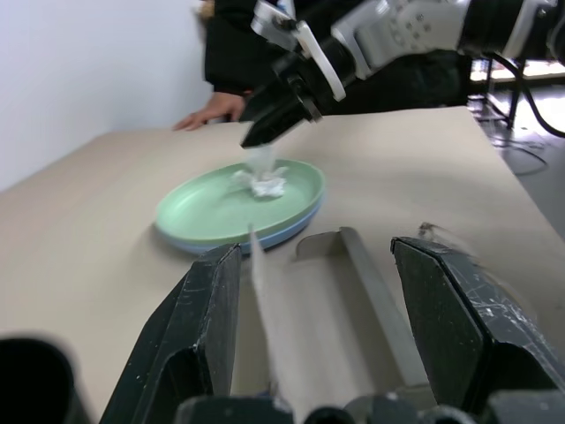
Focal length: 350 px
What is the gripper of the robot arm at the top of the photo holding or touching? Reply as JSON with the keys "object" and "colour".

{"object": "crumpled tissue-like material", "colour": "white"}

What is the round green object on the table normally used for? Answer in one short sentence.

It is normally used for serving or holding food.

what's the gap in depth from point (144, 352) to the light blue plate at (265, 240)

about 25.5 cm

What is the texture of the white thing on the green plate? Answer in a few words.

crumpled and wrinkled

